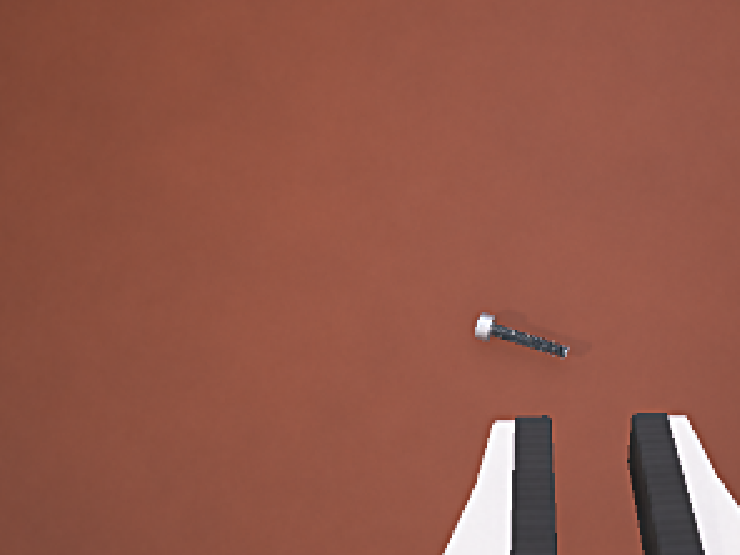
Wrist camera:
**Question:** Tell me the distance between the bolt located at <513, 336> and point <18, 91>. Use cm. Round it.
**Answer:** 25cm.

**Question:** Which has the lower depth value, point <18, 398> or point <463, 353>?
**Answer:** Point <463, 353>.

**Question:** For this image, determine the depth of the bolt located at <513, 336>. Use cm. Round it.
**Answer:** 18cm.

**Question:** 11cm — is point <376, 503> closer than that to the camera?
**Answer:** No.

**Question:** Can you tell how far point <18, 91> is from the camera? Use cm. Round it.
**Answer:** 27cm.

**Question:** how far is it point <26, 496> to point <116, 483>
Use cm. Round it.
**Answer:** 4cm.

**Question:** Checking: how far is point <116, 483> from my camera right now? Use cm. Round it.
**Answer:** 20cm.

